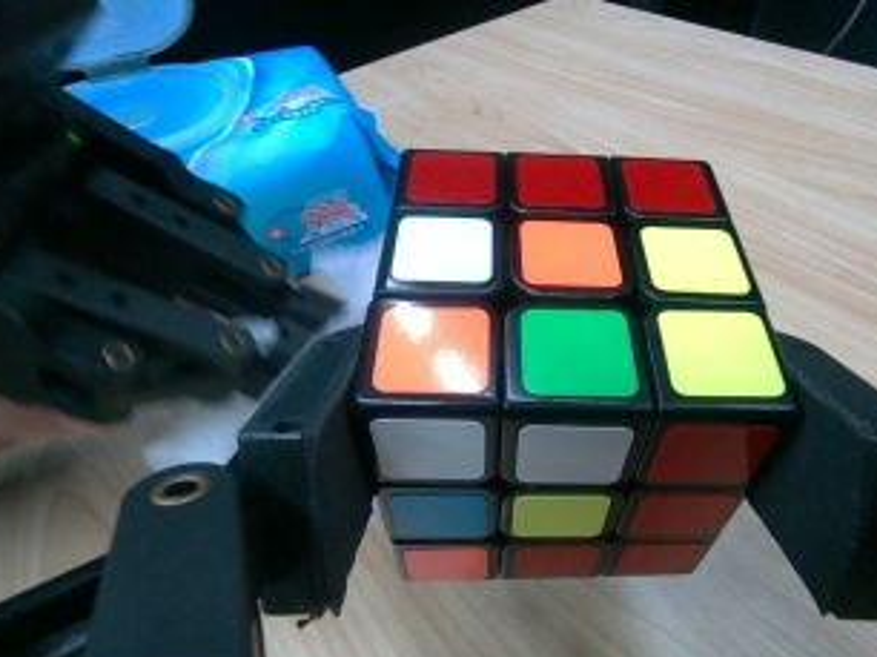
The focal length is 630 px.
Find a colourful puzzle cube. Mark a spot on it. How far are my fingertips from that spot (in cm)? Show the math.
Where the fingertips would meet: at (544, 380), depth ~ 11.2 cm
Colourful puzzle cube: at (577, 405), depth ~ 6.9 cm
Ahead = object depth - fingertip depth = 6.9 - 11.2 = -4.3 cm
Right of the fingertips ~ 0.0 cm
Down from the fingertips ~ 0.0 cm
Straight-line distance = sqrt(ahead**2 + right**2 + down**2) = sqrt((-4.3)**2 + 0.0**2 + 0.0**2) = 4.3 cm
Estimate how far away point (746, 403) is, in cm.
7.0
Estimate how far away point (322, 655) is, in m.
0.164
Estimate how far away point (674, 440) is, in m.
0.073
